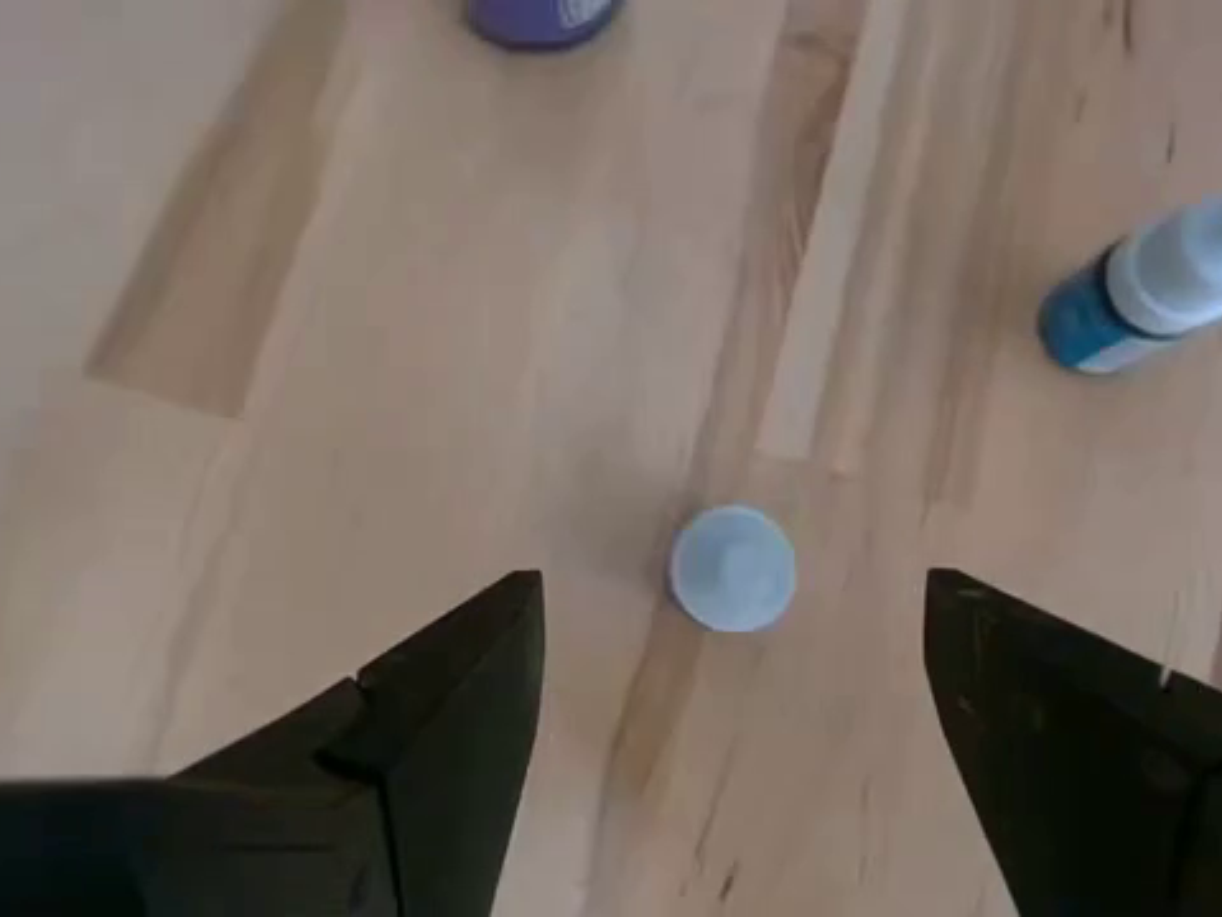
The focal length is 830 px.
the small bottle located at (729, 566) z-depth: 11 cm
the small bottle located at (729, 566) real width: 2 cm
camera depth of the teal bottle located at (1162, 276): 12 cm
